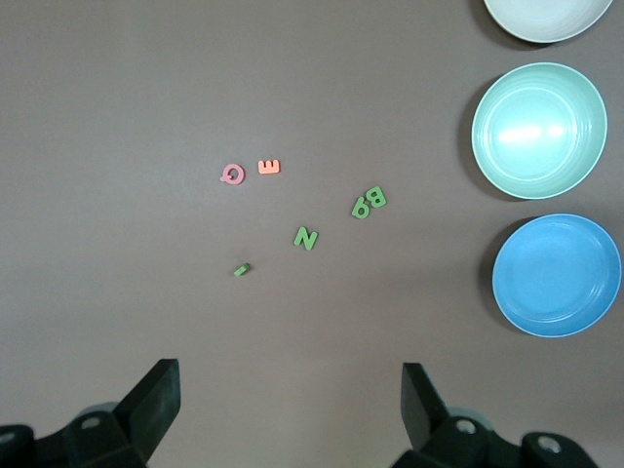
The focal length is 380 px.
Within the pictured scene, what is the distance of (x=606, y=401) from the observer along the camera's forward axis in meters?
0.631

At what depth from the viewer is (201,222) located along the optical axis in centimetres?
61.6

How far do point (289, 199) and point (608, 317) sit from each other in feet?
1.829

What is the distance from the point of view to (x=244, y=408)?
0.655 metres

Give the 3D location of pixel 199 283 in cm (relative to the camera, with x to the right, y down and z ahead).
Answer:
(-19.3, 7.5, 62.9)

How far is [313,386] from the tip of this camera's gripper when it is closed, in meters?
0.518

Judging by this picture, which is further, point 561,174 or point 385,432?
point 385,432

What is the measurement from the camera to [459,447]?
96 millimetres

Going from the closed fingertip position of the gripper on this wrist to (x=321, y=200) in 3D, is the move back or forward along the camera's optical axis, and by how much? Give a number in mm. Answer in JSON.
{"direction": "forward", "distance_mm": 441}

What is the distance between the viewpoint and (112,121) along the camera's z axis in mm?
599

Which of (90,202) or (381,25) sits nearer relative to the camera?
(381,25)

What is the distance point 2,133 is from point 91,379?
1.432ft

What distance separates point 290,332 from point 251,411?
0.161 meters

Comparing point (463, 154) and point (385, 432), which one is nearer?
point (463, 154)

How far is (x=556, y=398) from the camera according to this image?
0.634 metres

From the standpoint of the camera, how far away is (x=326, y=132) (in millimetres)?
591

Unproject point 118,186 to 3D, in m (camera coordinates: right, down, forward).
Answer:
(-0.320, -0.084, 0.612)

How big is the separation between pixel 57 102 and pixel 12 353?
43.8 cm

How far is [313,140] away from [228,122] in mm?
137

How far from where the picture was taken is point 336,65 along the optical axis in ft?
1.896

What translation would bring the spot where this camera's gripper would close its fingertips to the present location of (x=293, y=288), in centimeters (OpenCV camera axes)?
(-2.5, 2.0, 46.1)

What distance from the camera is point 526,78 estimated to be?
558 millimetres

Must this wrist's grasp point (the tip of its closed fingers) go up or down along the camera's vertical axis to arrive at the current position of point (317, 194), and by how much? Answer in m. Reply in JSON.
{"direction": "up", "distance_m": 0.132}

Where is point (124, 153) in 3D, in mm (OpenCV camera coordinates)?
(-307, -136, 605)

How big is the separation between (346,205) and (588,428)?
561mm
